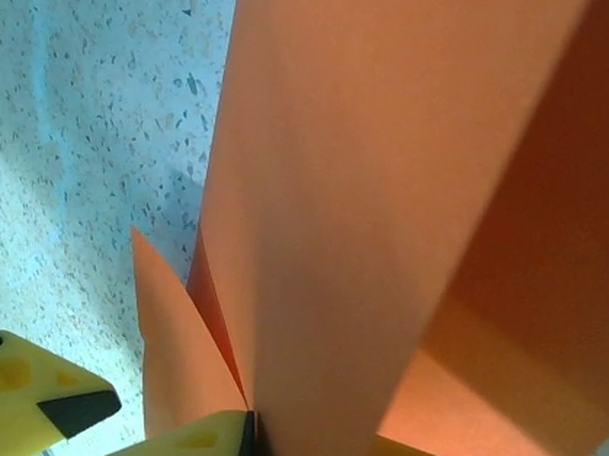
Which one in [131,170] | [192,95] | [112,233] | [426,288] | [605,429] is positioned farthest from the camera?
[112,233]

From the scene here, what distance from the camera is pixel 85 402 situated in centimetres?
16.1

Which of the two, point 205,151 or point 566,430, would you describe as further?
point 205,151

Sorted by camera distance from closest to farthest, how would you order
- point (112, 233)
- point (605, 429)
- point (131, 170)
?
point (605, 429) < point (131, 170) < point (112, 233)

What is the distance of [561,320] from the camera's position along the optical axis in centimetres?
8.3

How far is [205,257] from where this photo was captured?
13.6 centimetres

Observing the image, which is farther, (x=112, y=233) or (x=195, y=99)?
(x=112, y=233)

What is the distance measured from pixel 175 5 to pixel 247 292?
7.0 cm

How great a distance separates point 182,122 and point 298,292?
0.071 metres

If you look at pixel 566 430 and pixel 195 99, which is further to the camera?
pixel 195 99

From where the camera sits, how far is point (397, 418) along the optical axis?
10.6 cm

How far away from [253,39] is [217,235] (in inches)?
1.80

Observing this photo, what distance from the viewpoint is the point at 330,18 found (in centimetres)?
7.6

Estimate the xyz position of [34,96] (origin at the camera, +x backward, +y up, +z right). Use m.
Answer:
(-0.202, 0.049, -0.100)

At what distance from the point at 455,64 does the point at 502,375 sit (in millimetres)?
53

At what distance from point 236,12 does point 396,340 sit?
0.236 ft

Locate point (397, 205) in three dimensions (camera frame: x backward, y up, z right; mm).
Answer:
(-66, 3, 10)

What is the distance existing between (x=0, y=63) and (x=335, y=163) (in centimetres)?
19.8

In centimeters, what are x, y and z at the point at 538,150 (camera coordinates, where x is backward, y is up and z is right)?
(-7.8, 1.0, 3.1)

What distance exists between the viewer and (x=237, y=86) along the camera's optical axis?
0.108 m

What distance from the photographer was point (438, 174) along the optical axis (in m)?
0.061

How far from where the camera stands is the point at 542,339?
0.280ft

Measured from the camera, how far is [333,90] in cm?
7.6
